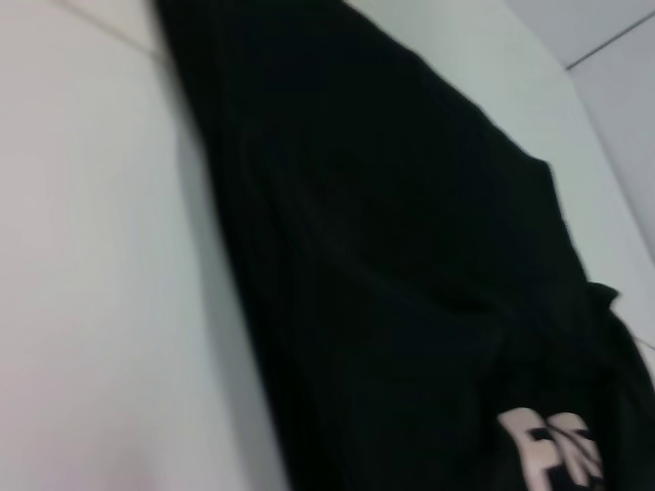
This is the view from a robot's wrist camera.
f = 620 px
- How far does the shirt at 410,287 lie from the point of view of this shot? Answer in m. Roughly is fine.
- 0.37 m
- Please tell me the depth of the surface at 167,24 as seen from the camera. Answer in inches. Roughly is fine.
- 13 in
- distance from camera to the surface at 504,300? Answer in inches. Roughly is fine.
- 18 in
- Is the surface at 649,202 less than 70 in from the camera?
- Yes
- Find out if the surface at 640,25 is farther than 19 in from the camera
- Yes
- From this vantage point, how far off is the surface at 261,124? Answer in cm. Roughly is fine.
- 34 cm
